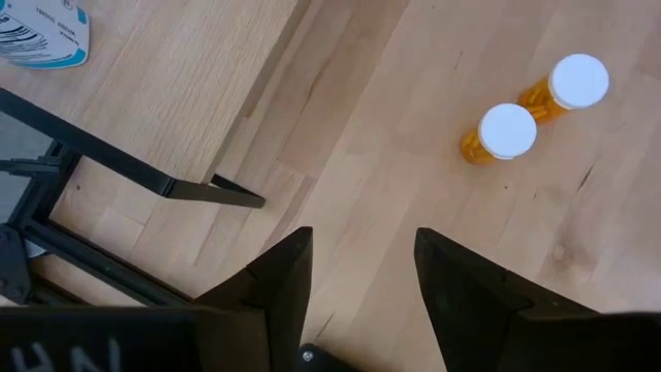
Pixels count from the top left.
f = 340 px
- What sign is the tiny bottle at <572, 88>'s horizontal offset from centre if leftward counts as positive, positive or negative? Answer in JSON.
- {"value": "negative"}
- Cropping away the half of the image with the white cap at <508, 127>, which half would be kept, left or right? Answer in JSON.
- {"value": "left"}
